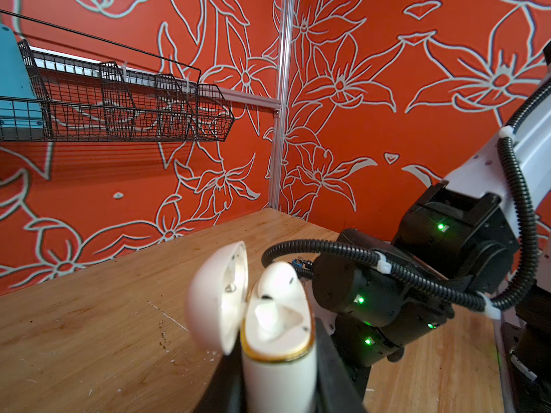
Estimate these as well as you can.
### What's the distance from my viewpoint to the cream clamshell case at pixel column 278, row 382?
About 6.0 cm.

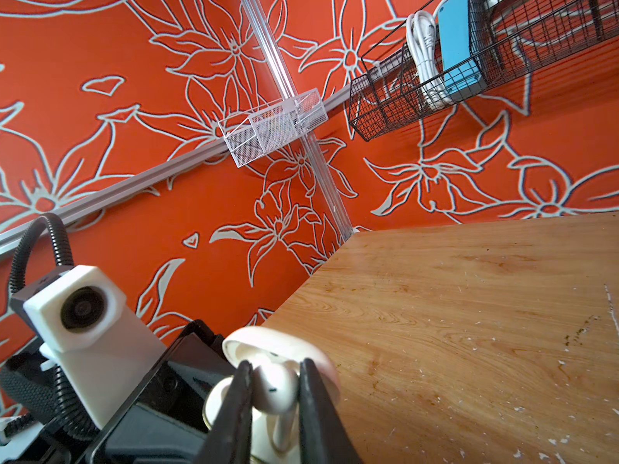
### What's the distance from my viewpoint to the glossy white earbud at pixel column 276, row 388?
About 8.3 cm.

